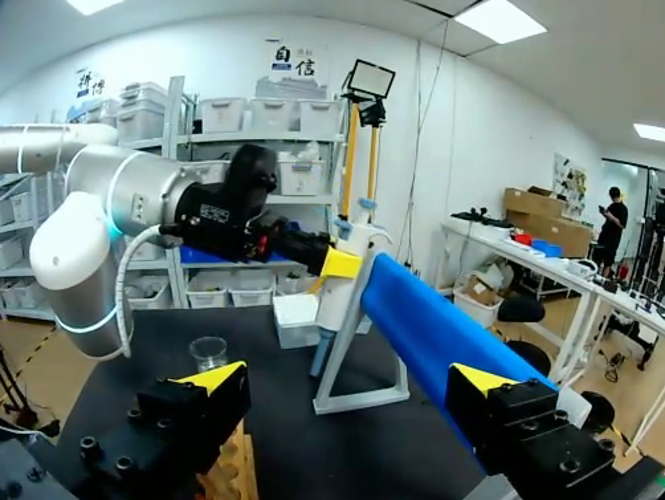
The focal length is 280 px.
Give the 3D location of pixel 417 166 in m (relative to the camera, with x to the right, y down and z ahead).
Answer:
(0.805, -0.810, 2.512)

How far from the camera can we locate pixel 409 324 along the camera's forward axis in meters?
0.237

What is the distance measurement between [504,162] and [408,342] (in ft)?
11.097

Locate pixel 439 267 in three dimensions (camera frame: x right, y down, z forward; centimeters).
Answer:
(107.8, 16.6, 268.8)

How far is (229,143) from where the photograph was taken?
1.966 m

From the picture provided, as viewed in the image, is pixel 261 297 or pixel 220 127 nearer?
pixel 220 127

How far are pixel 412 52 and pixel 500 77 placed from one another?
4.100 feet

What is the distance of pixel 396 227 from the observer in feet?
8.542

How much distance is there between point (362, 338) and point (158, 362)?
0.459 meters

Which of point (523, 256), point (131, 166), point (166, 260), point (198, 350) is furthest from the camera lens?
point (166, 260)

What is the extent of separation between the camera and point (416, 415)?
38.4 centimetres

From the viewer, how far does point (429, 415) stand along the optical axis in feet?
1.254

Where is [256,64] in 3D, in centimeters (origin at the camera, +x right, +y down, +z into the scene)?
(-66.3, -157.2, 192.4)

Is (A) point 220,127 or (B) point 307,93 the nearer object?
(A) point 220,127

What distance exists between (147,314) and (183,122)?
1576mm

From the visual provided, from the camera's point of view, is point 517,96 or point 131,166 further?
point 517,96

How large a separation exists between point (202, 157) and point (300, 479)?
2.196 meters

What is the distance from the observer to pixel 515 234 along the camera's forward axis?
1848mm

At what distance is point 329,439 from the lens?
34.3cm

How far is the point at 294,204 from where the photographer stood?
2.344 meters

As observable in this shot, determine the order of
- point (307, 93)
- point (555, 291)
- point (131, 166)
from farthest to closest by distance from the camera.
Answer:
point (555, 291) → point (307, 93) → point (131, 166)

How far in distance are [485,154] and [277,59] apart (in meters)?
2.348

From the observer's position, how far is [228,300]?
6.165ft
